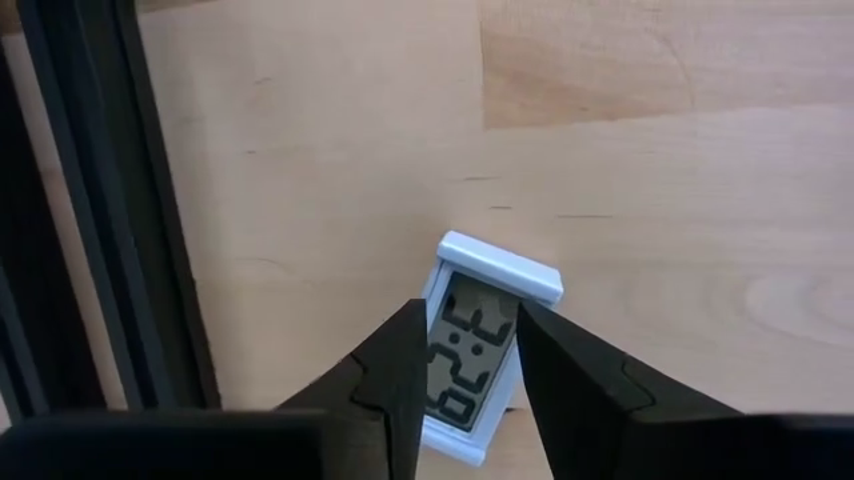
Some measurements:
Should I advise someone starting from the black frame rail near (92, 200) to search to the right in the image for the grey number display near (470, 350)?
yes
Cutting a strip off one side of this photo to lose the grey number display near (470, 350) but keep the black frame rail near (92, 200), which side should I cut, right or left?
right
